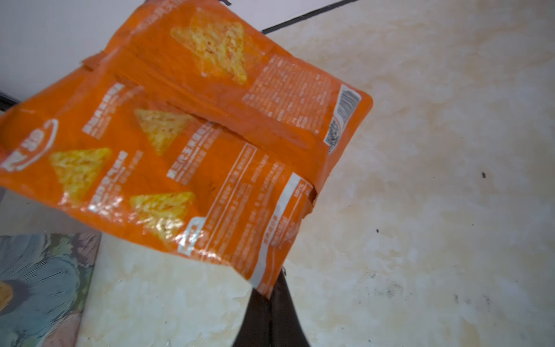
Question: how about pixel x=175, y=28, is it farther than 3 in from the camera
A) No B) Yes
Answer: B) Yes

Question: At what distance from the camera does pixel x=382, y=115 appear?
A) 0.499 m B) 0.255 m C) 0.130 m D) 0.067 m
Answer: B) 0.255 m

